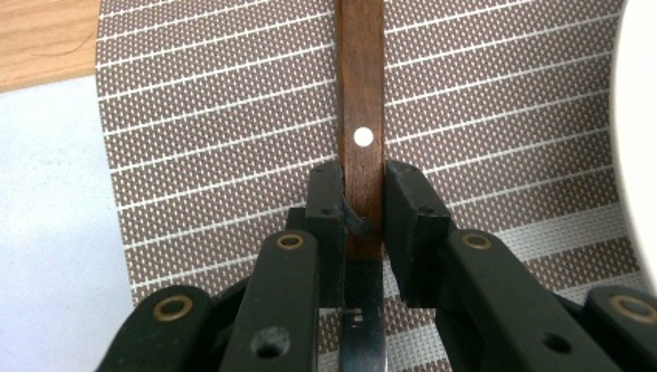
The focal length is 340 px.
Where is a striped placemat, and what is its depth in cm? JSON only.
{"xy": [216, 73], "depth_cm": 11.8}
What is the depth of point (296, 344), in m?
0.047
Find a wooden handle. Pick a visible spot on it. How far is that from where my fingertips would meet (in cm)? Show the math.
Where the fingertips would meet: pixel (357, 208), depth: about 11.4 cm
Wooden handle: pixel (363, 117), depth: about 9.6 cm
Ahead = object depth - fingertip depth = 9.6 - 11.4 = -1.8 cm
Right of the fingertips: about 0.0 cm
Down from the fingertips: about -2.7 cm
Straight-line distance = sqrt(ahead^2 + right^2 + down^2) = sqrt((-1.8)^2 + 0.0^2 + (-2.7)^2) = 3.2 cm
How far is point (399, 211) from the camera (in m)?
0.084
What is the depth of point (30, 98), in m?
0.117
